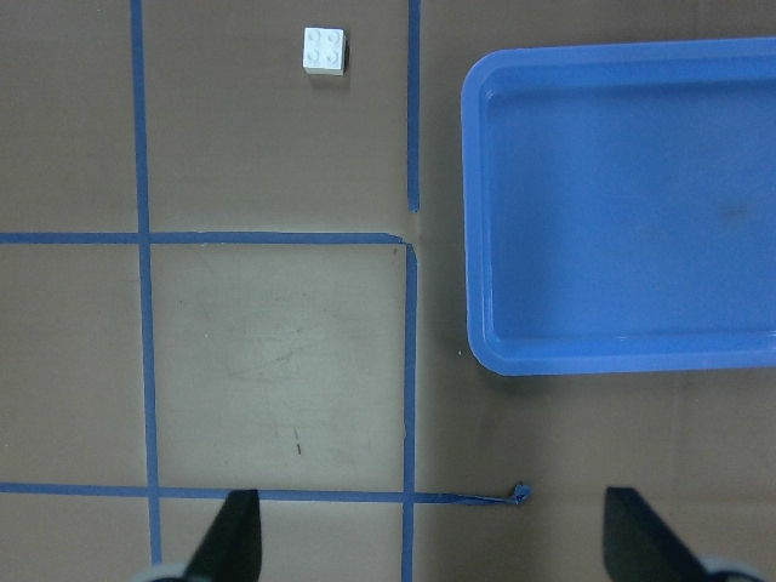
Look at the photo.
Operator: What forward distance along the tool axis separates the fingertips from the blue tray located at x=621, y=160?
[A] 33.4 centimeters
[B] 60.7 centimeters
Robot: A
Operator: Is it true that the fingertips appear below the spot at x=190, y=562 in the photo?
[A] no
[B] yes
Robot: A
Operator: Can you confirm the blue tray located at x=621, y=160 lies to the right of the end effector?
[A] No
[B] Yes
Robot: B
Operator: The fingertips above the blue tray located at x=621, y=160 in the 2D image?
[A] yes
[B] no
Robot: B
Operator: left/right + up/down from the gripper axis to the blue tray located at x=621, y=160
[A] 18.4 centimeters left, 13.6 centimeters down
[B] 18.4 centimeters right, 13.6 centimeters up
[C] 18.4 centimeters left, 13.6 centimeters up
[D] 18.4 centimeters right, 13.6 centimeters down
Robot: B
